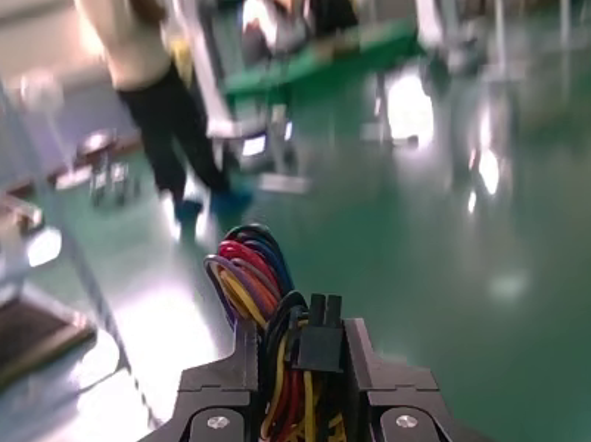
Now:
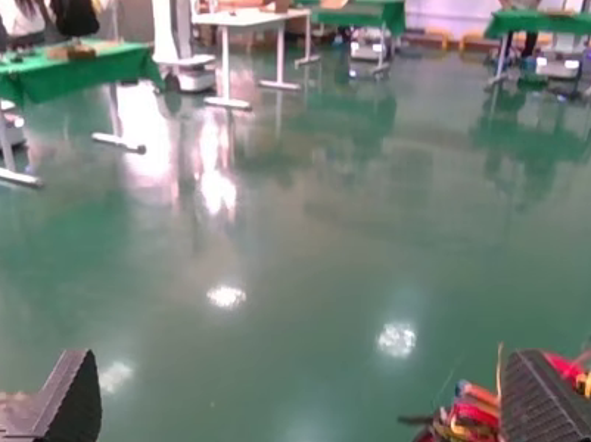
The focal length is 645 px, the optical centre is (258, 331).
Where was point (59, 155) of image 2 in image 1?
[328, 158]
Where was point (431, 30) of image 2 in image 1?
out of view
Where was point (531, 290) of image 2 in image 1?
out of view
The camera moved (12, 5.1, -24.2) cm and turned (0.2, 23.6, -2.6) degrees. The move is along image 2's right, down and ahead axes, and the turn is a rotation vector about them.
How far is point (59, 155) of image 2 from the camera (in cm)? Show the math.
In image 1: (328, 158)
Lens distortion: small
Without the rotation = (328, 158) rotated by (-0.2, -23.6, 2.6) degrees = (64, 151)
Shift in x = 64 - 59 = 5 px, too small to triangulate
Depth by eye ≈ 434.9 cm
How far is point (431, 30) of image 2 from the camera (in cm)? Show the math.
In image 1: out of view, so can't triangulate
Depth by eye ≈ 770.7 cm
